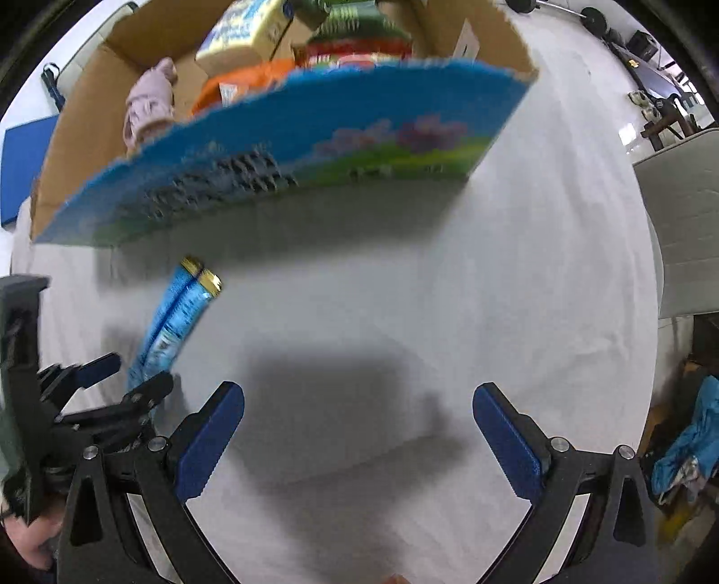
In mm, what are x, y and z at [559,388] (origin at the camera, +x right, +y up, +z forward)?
(141, -60, 152)

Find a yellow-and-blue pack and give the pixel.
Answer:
[242,40]

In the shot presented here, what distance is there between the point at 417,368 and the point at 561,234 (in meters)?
0.136

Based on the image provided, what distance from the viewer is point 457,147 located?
0.118m

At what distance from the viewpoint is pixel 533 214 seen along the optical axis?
0.152 metres

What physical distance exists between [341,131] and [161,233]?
0.585 ft

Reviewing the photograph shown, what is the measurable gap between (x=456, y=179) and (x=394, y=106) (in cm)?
8.8

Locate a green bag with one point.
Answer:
[354, 22]

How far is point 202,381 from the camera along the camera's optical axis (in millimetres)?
178

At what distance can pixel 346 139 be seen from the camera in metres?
0.110

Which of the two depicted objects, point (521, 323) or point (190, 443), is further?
point (521, 323)

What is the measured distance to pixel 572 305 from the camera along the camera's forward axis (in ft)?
0.493

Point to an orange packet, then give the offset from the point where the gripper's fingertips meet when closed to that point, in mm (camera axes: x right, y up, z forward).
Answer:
(242, 85), offset (-74, 172, -8)

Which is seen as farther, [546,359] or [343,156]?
[546,359]

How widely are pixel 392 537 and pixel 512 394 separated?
0.493 feet

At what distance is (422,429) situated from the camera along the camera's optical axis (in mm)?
162

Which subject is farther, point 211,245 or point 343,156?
point 211,245

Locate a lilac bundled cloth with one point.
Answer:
(148, 101)

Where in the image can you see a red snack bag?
(354, 51)

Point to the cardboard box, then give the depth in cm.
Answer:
(279, 148), 11.0 cm

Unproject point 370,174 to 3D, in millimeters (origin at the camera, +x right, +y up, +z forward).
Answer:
(7, 78, 155)

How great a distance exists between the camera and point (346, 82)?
69mm

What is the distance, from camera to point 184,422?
0.242 ft
